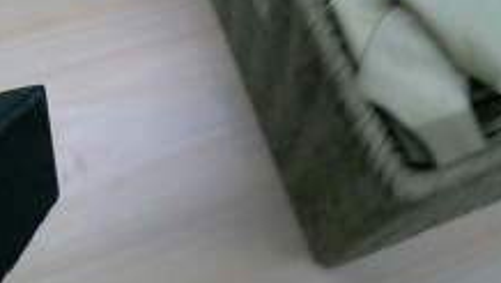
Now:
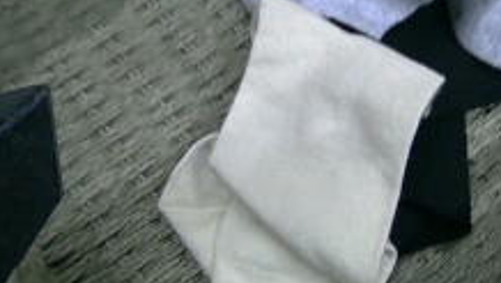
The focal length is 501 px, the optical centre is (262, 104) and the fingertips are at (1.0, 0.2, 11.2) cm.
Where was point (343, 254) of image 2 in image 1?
[486, 39]
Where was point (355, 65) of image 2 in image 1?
out of view
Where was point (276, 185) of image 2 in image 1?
out of view
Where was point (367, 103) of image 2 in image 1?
out of view
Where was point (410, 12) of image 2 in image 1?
out of view
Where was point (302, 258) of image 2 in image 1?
[446, 49]
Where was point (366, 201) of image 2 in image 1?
out of view
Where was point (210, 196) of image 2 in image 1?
[372, 6]
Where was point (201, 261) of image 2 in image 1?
[356, 44]
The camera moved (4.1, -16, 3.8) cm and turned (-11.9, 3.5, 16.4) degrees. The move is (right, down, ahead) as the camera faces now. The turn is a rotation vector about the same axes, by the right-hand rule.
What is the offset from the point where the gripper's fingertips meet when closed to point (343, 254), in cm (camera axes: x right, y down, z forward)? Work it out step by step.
Same point in image 1: (486, 39)
Lens distortion: small
Without the rotation = (486, 39) rotated by (11.9, -3.5, -16.4) degrees = (420, -127)
Shift in y = -127 - 254 = -381 px
Pixels from centre = -127 - 104 = -231 px
Depth = (focal length * move down - pixels from centre * move ahead) / shift = (501 * (-16) - (-231) * 3.8) / (-381) = (-8016 - (-877.8)) / (-381) = -7138.2 / (-381) = 18.7 cm
Right of the camera = (x - centre x) * depth / focal length = (343 - 262) * 18.7 / 501 = 3.0 cm
Down from the camera = (y - centre y) * depth / focal length = (254 - 104) * 18.7 / 501 = 5.6 cm
From the fingertips = (right, down, depth) - fingertips = (3.0, 5.6, 18.7) - (1.0, 0.2, 11.2) = (2.0, 5.4, 7.5) cm
If I closed now, would that point be between the fingertips? no
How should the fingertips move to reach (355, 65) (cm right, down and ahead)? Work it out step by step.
Same point in image 1: out of view, so can't triangulate
Estimated depth ≈ 20.3 cm
Right of the camera = (x - centre x) * depth / focal length = (355 - 262) * 20.3 / 501 = 3.8 cm
Down from the camera = (y - centre y) * depth / focal length = (65 - 104) * 20.3 / 501 = -1.6 cm
From the fingertips = (right, down, depth) - fingertips = (3.8, -1.6, 20.3) - (1.0, 0.2, 11.2) = (2.8, -1.8, 9.1) cm
If I closed now, would that point be between the fingertips? no
